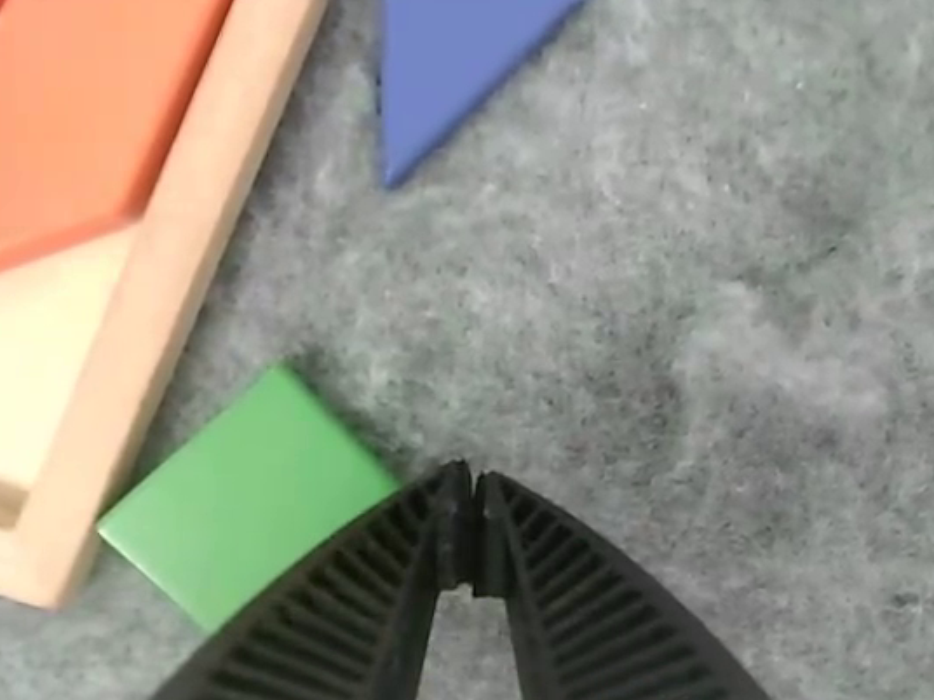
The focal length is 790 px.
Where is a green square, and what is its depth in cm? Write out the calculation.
Position in the image: (246, 490)
Edge pixels: (156, 584), (341, 422)
Apparent span = sqrt((341 - 156)^2 + (584 - 422)^2) = 246 px
Physical span ≈ 3.5 cm
Distance from the camera = focal length * physical span / apparent span = 790 * 3.5 / 246 = 11.2 cm
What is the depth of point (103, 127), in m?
0.11
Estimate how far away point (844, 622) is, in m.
0.14
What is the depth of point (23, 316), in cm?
12.0
